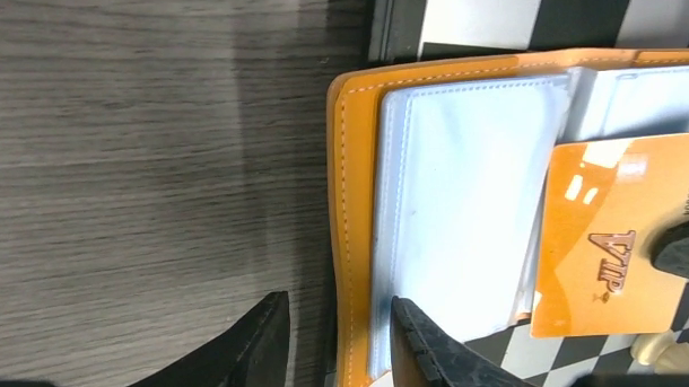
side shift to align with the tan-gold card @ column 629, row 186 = right 96 mm
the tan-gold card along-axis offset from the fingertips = 33 mm
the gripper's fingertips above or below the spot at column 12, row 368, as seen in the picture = above
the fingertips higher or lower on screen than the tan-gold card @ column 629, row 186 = lower
